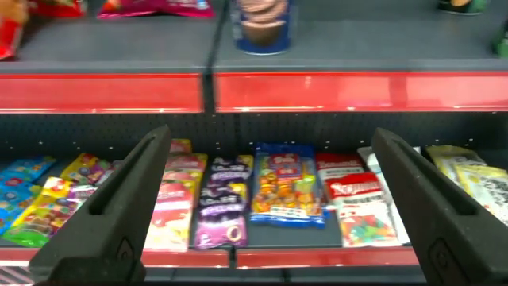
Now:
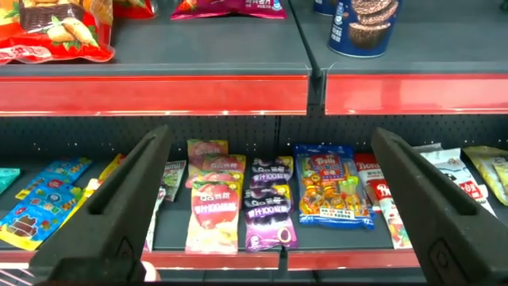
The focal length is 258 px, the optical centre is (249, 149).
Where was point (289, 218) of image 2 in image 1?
[241, 217]
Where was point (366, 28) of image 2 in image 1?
[256, 26]
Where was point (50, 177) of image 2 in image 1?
[10, 175]
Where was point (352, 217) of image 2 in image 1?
[303, 215]
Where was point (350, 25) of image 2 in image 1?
[241, 23]
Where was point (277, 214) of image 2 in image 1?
[229, 212]
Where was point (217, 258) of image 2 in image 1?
[167, 256]
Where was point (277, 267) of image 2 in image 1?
[227, 265]
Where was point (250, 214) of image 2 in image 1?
[203, 212]
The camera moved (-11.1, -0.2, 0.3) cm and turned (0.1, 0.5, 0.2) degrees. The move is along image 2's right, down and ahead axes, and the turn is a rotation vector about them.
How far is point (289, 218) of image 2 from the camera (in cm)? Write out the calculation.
In image 1: (241, 217)
Lens distortion: small
Without the rotation = (241, 217) rotated by (-0.1, -0.5, -0.2) degrees = (239, 218)
Parallax in x = 239 − 289 = -50 px
Pixels from centre = 239 − 249 = -10 px
Depth = (focal length × move right − pixels from centre × move ahead) ÷ parallax = (258 × (-11.1) − (-10) × 0.3) ÷ (-50) = (-2863.8 − (-3)) ÷ (-50) = -2860.8 ÷ (-50) = 57.2 cm
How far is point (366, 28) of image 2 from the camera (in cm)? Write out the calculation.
In image 1: (256, 26)
Lens distortion: small
Without the rotation = (256, 26) rotated by (-0.1, -0.5, -0.2) degrees = (253, 27)
Parallax in x = 253 − 366 = -113 px
Pixels from centre = 253 − 249 = 4 px
Depth = (focal length × move right − pixels from centre × move ahead) ÷ parallax = (258 × (-11.1) − 4 × 0.3) ÷ (-113) = (-2863.8 − 1.2) ÷ (-113) = -2865 ÷ (-113) = 25.4 cm
